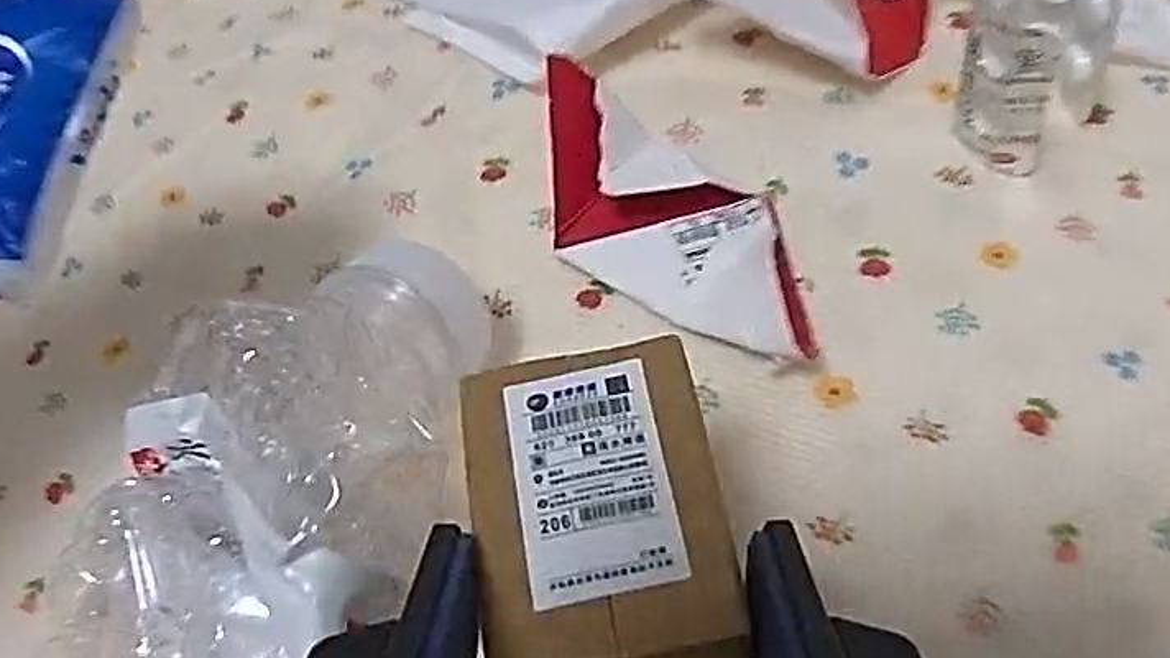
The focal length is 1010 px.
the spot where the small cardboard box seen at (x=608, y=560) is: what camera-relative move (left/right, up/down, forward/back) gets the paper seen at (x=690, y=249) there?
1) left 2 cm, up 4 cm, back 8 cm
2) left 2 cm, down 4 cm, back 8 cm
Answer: 2) left 2 cm, down 4 cm, back 8 cm
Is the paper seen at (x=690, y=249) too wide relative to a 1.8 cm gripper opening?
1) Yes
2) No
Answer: 1) Yes
